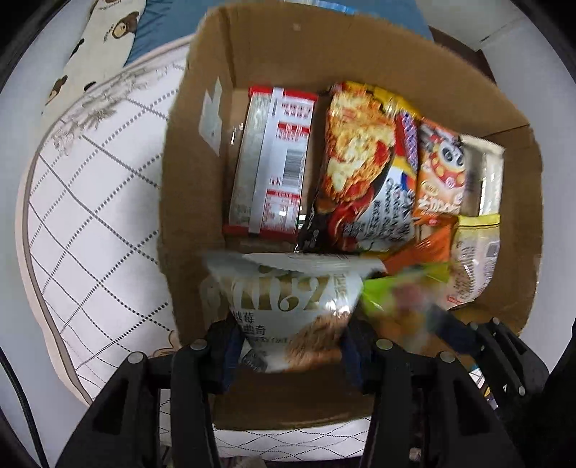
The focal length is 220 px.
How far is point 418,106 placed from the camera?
0.153m

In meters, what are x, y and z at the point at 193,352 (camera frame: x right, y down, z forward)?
(-0.037, 0.038, 0.073)

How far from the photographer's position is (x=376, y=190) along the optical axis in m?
0.160

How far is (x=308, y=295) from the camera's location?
3.49 inches

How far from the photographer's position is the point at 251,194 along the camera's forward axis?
0.564 ft

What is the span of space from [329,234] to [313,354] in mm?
100

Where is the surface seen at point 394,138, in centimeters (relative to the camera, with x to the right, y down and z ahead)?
(8.5, -9.2, 15.3)

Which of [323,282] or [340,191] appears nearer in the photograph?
[323,282]

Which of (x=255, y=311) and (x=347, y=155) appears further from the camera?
(x=347, y=155)

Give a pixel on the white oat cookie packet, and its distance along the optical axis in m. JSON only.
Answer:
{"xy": [284, 306], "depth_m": 0.089}

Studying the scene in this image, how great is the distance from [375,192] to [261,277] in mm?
118

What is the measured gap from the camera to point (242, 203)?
17.3cm

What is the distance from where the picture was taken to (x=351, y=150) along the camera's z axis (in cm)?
15.2

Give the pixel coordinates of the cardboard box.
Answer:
[201, 187]

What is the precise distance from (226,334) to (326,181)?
126mm

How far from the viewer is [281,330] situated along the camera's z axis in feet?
0.299

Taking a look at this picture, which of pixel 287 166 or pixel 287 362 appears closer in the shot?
pixel 287 362

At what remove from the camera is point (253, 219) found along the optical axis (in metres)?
0.175

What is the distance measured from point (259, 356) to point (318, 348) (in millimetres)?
27
